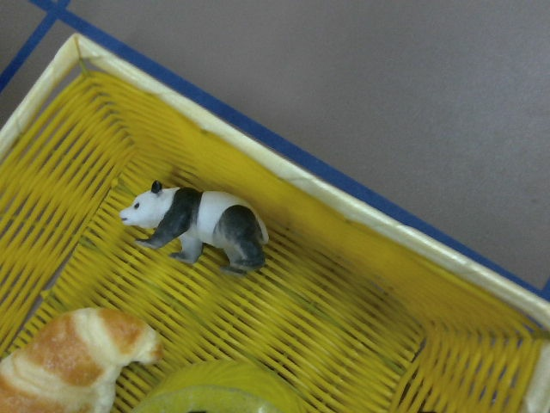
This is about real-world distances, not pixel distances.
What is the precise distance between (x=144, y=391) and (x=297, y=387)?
0.093m

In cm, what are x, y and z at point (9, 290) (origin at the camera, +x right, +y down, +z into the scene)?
(-16.1, 5.2, 24.0)

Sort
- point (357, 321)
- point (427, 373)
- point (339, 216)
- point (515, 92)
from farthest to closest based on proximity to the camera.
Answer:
point (515, 92) > point (357, 321) > point (427, 373) > point (339, 216)

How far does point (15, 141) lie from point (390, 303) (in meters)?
0.227

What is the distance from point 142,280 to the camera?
0.831 feet

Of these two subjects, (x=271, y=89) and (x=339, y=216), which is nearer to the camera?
(x=339, y=216)

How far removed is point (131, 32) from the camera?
294 millimetres

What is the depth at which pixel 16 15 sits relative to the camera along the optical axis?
1.013ft

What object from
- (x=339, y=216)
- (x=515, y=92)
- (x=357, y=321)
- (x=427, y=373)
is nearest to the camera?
(x=339, y=216)

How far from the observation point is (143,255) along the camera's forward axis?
253 mm

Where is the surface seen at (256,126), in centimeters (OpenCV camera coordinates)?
(-1.3, -5.3, 27.1)

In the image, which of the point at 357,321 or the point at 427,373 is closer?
the point at 427,373

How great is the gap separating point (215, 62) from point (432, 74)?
0.491 feet

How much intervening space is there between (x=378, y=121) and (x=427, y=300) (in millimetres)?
120

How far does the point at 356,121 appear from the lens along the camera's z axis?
26.4 cm

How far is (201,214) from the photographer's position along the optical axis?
0.224 m

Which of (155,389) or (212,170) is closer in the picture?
(155,389)

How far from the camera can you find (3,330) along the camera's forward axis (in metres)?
0.245

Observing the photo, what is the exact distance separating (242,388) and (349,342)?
72 mm

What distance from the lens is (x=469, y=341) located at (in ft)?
0.645

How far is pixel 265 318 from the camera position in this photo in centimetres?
24.1

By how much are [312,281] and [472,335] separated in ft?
0.294

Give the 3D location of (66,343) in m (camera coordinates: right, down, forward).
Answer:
(-0.110, 0.073, 0.209)
